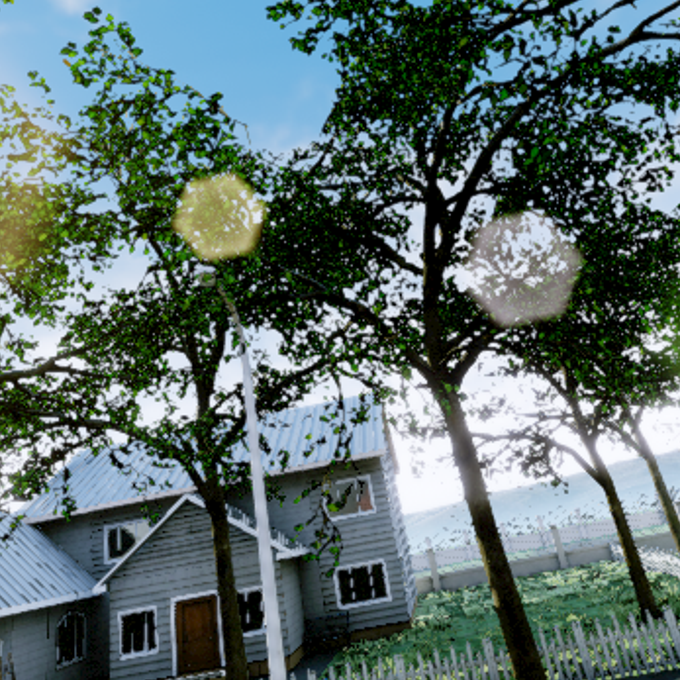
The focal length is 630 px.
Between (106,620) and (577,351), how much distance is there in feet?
75.5

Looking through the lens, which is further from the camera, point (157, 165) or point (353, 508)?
point (353, 508)

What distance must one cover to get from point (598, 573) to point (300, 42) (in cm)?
2855

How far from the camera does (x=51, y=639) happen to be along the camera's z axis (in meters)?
23.6

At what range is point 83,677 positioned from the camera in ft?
82.8

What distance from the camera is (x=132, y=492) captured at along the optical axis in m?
27.1

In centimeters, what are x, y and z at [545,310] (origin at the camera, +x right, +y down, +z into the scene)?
(342, -57, 1039)

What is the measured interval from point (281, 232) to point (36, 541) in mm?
18516

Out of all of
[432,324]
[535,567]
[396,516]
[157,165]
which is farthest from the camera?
[535,567]

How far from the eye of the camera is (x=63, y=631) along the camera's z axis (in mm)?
24450

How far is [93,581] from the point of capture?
26416mm

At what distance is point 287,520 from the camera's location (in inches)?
1029

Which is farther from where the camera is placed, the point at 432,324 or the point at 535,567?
the point at 535,567

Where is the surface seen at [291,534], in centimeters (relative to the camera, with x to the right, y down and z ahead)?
(-188, 722, 2600)

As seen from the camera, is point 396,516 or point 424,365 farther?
point 396,516

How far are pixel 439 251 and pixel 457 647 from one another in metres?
12.7

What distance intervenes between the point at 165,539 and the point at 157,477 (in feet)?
15.8

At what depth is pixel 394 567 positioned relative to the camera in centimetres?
2517

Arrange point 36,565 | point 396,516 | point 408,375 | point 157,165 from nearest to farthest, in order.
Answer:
point 157,165 < point 408,375 < point 36,565 < point 396,516

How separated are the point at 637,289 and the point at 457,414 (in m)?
9.31

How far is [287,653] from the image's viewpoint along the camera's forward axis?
72.7 feet

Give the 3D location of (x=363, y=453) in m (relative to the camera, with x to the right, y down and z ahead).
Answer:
(0.95, 4.19, 25.73)

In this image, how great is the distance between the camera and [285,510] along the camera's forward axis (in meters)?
26.2
